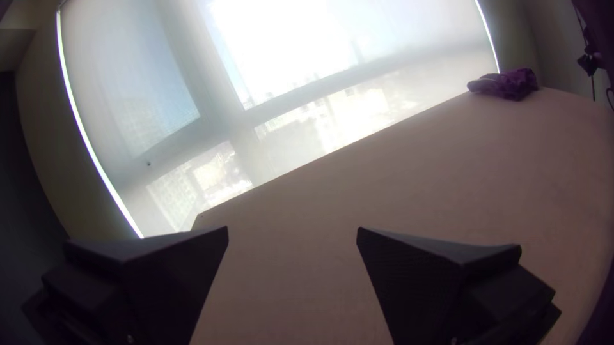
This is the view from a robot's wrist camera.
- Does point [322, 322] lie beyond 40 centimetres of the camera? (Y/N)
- N.
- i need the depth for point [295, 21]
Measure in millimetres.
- 560 millimetres.
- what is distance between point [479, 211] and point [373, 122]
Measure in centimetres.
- 56.8 centimetres.
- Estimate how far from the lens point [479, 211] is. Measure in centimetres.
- 17.9 centimetres.
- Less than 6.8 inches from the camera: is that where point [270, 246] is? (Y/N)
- N.
